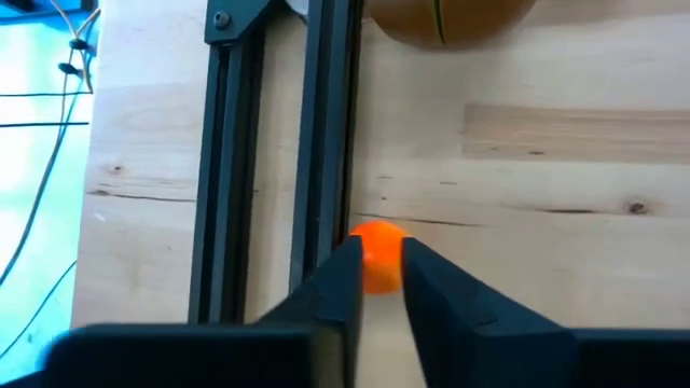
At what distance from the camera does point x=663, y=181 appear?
~5.1 in

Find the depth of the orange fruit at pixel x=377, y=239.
~5.3 in

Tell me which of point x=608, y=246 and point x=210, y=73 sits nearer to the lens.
Point x=608, y=246

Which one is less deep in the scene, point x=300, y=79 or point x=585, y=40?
Point x=585, y=40

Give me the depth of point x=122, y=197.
~8.5 in

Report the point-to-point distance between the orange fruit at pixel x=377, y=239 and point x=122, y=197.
~6.9 in

